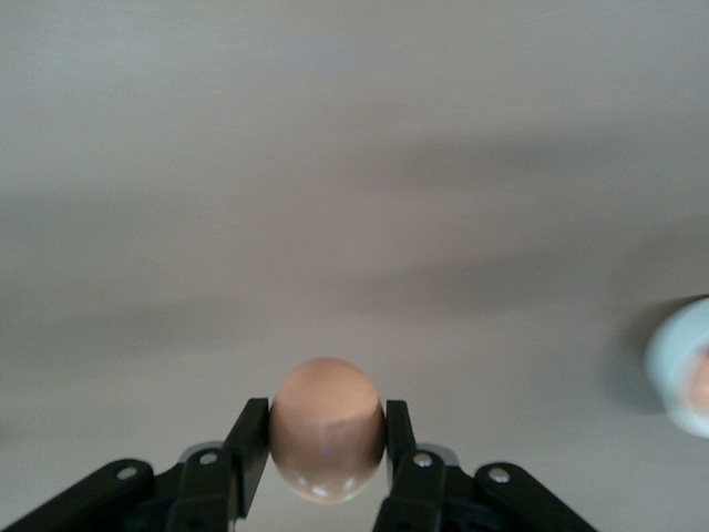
The camera depth at point (403, 155) is 0.29 metres.
From where the picture was taken, point (533, 444) is about 0.39 metres away.
Point (283, 262) is at a depth of 0.32 metres.
As the crow flies, point (283, 262) to point (512, 178) is 0.17 metres.
The z-distance from the camera to point (271, 388) is 0.36 metres.
Looking through the camera, point (512, 178) is about 0.30 metres away.
